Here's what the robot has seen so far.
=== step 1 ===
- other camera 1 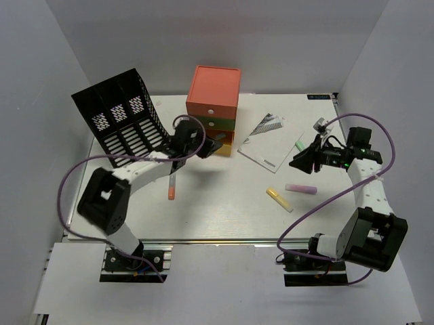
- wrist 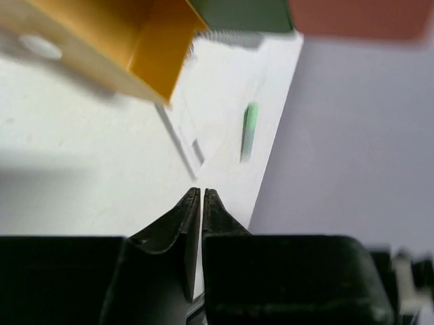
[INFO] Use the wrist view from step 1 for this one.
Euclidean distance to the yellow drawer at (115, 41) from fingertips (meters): 0.169
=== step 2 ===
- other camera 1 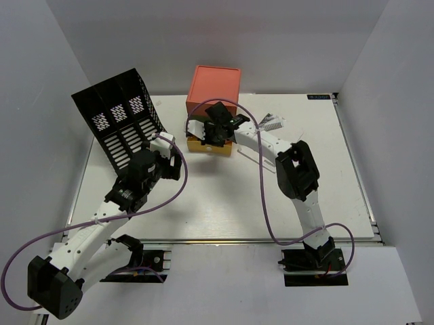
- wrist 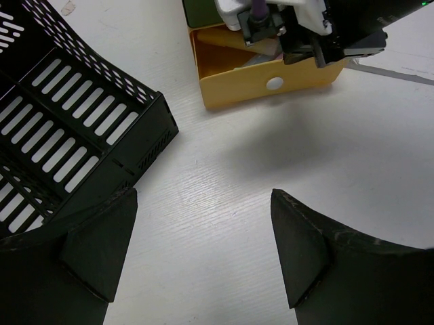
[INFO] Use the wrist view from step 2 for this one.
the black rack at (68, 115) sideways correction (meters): left by 0.204
